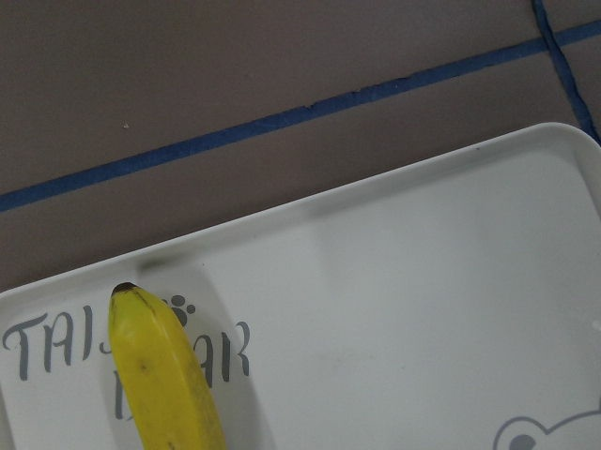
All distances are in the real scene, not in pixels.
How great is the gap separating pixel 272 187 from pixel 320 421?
0.135m

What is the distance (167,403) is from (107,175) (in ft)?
0.440

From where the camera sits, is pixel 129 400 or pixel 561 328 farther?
pixel 561 328

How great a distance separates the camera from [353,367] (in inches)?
9.68

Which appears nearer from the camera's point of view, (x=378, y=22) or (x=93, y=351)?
(x=93, y=351)

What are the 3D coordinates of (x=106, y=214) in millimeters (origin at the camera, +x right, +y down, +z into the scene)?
(-113, -8, 253)

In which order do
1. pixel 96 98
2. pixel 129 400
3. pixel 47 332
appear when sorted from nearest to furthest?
pixel 129 400 → pixel 47 332 → pixel 96 98

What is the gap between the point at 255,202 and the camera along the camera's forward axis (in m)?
0.258

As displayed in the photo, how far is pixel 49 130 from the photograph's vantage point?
10.18 inches

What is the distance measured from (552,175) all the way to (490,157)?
4.0 cm

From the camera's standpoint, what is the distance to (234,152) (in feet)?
0.860

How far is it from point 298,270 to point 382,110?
0.112m

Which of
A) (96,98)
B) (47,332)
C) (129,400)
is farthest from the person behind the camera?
(96,98)

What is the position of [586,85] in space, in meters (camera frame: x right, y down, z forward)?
(0.184, -0.092, 0.281)

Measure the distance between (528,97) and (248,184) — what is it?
0.608 ft

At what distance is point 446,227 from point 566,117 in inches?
4.29

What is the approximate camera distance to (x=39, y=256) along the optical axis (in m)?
0.248

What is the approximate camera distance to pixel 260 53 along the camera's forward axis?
10.72 inches

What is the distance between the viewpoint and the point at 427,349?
249mm

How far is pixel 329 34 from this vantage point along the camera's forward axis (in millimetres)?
277

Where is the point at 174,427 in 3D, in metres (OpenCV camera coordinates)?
(-0.060, 0.095, 0.205)

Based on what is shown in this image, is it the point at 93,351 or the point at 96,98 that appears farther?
the point at 96,98

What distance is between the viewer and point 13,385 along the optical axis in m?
0.235
